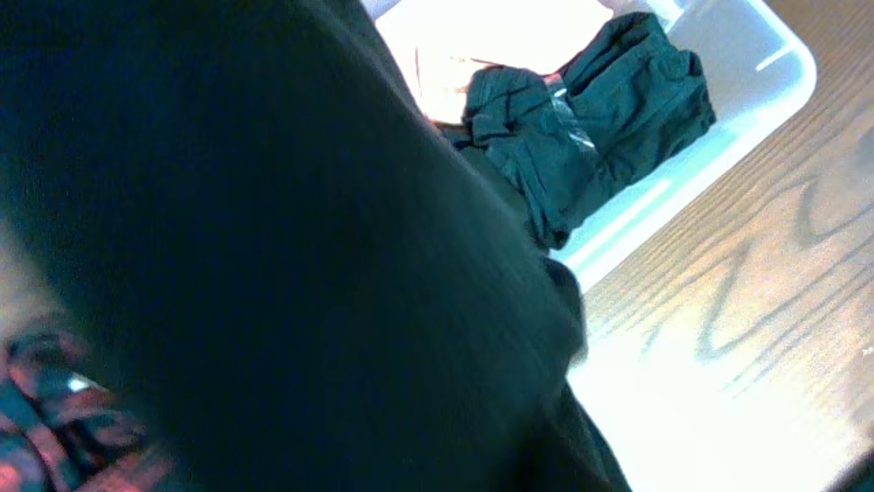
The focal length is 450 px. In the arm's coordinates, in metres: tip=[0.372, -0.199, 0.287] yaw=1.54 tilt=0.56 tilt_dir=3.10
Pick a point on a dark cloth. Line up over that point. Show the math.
Dark cloth: pixel (638, 101)
Where the gripper would land: (437, 322)
Offset right in the image ≈ 0.142 m
Offset up in the image ≈ 0.161 m
Image right, in the arm's axes = (cos(yaw), sin(yaw)) = (cos(1.54), sin(1.54)) = (0.031, 1.000)
Image up, in the arm's axes = (-sin(yaw), cos(yaw)) = (-1.000, 0.031)
Move = offset right * image right + offset up * image up = 0.142 * (0.031, 1.000) + 0.161 * (-1.000, 0.031) = (-0.157, 0.147) m
Goal = tip + move = (0.372, -0.199) + (-0.157, 0.147) = (0.215, -0.052) m
Distance to move = sqrt((-0.157)^2 + 0.147^2) = 0.215 m
Lined up before moving (within 0.02 m)? 0.215 >= 0.02, so no
